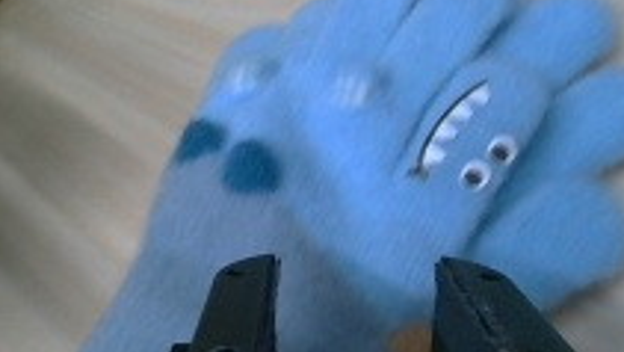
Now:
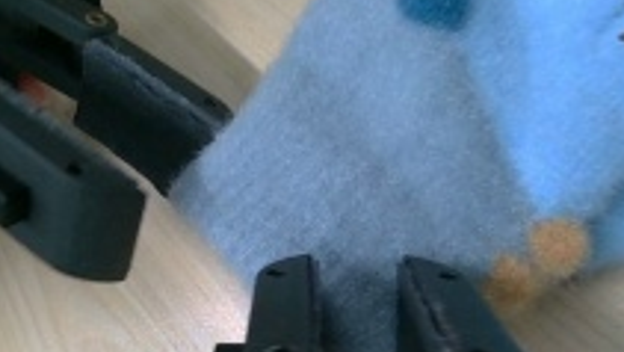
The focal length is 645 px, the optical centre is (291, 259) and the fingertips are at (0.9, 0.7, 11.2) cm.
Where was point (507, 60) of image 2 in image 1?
[325, 206]
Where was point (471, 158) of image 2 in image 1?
[319, 290]
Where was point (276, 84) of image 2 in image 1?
[141, 275]
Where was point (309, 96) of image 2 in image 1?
[172, 277]
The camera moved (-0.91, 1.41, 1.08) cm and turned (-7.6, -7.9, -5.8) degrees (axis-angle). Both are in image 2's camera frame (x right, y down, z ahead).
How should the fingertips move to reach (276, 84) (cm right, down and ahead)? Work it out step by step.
Match in image 1: (141, 275)
Lens distortion: small
With the camera's turn undone = (141, 275) rotated by (7.6, 7.9, 5.8) degrees = (235, 179)
Parallax in y = 179 − 84 = 95 px
Pixels from centre = 179 − 259 = -80 px
Depth = (focal length × move down − pixels from centre × move ahead) / parallax = (645 × 1.41 − (-80) × 1.08) / 95 = (909.45 − (-86.4)) / 95 = 995.85 / 95 = 10.5 cm
Right of the camera = (x − centre x) × depth / focal length = (276 − 291) × 10.5 / 645 = -0.2 cm
Down from the camera = (y − centre y) × depth / focal length = (84 − 259) × 10.5 / 645 = -2.8 cm
From the fingertips = (right, down, depth) − fingertips = (-0.2, -2.8, 10.5) − (0.9, 0.7, 11.2) = (-1.1, -3.5, -0.7) cm
Between the fingers? no
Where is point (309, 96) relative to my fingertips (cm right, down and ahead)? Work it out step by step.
Match in image 1: (172, 277)
Lens distortion: small
With the camera's turn undone = (172, 277) rotated by (7.6, 7.9, 5.8) degrees = (265, 184)
Parallax in y = 184 − 96 = 88 px
Pixels from centre = 184 − 259 = -75 px
Depth = (focal length × move down − pixels from centre × move ahead) / parallax = (645 × 1.41 − (-75) × 1.08) / 88 = (909.45 − (-81)) / 88 = 990.45 / 88 = 11.3 cm
Right of the camera = (x − centre x) × depth / focal length = (309 − 291) × 11.3 / 645 = 0.3 cm
Down from the camera = (y − centre y) × depth / focal length = (96 − 259) × 11.3 / 645 = -2.9 cm
From the fingertips = (right, down, depth) − fingertips = (0.3, -2.9, 11.3) − (0.9, 0.7, 11.2) = (-0.6, -3.6, 0.1) cm
Between the fingers? no
